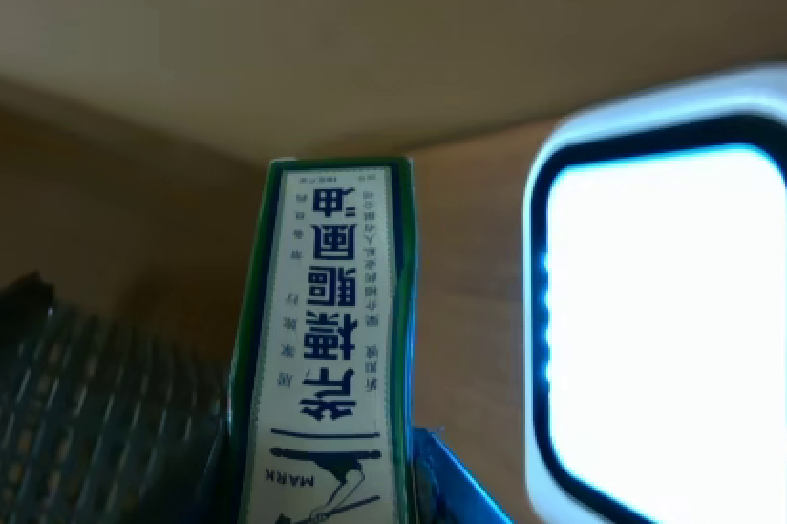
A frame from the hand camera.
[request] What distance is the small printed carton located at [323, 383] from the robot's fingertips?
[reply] 0.6 inches.
